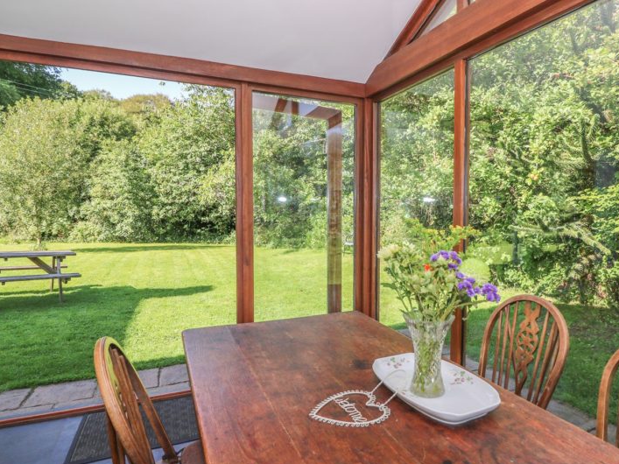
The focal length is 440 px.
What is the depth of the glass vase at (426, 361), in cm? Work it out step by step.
Endpoints: (428, 320), (426, 398)
Real size ≈ 22.2 cm
Size in pixels = √((428 - 426)² + (398 - 320)²) = 78 px
Distance from the camera = focal length × real size / size in pixels = 440 × 22.2 / 78 = 125.2 cm
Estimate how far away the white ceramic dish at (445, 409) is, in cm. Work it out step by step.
Endpoints: (377, 358), (488, 413)
Real size ≈ 36.5 cm
Size in pixels = √((488 - 377)² + (413 - 358)²) = 124 px
Distance from the camera = focal length × real size / size in pixels = 440 × 36.5 / 124 = 129.5 cm
